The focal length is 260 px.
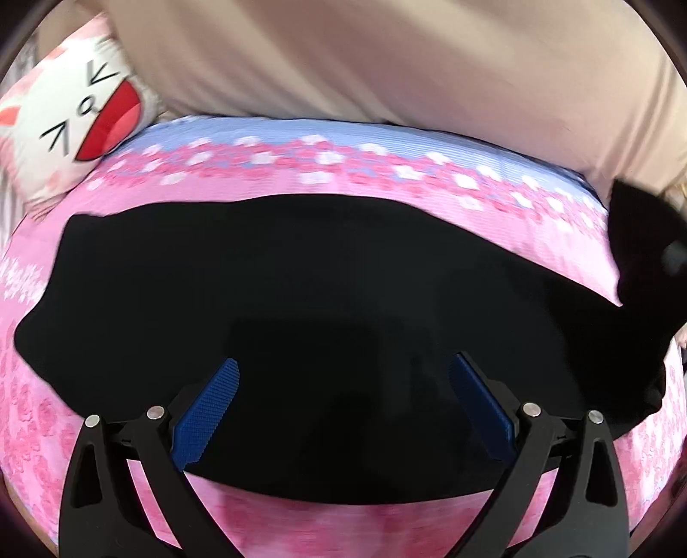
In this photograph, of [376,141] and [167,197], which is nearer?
[167,197]

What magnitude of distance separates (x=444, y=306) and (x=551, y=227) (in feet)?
0.883

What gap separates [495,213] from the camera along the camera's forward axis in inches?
11.00

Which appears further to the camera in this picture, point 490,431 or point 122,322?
point 122,322

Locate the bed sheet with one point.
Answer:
(387,163)

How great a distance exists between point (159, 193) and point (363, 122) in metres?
0.335

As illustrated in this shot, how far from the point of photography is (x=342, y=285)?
0.173 m

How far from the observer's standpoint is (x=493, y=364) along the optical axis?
14.9 centimetres

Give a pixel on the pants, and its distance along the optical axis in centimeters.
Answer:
(326, 292), 16.9 centimeters

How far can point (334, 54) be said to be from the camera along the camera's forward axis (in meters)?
0.261

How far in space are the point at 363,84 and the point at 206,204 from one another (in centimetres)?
28.6

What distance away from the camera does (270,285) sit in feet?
0.551

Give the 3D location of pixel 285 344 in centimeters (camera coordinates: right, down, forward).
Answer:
(-3.3, 3.7, 14.8)

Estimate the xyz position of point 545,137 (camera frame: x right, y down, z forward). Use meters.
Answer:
(0.343, -0.243, 0.297)

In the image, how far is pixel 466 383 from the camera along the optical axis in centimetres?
9.0

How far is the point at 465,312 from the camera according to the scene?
16.9cm

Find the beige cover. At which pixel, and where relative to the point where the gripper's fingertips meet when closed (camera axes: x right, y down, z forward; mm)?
(387, 65), offset (59, -321, 130)

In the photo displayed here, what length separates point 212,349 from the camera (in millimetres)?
142

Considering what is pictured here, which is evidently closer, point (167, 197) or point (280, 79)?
point (167, 197)

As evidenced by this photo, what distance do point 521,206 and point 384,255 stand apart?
264 mm
